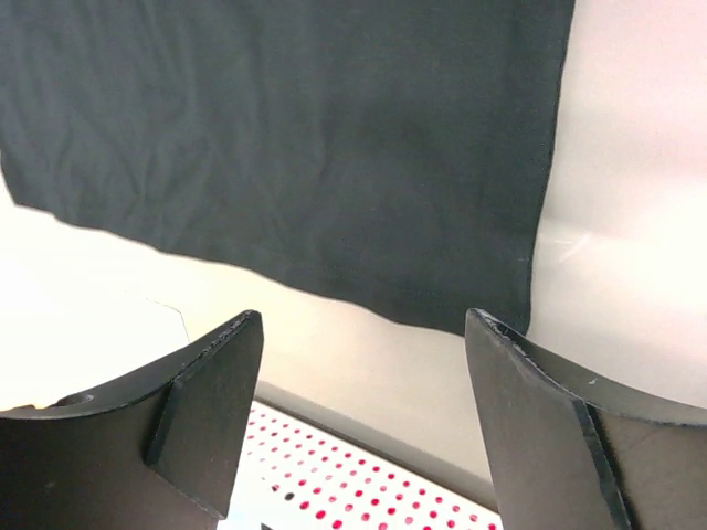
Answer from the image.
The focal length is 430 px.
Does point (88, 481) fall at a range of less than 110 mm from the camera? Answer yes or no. yes
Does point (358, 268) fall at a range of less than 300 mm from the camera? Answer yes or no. yes
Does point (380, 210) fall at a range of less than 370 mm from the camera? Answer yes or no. yes
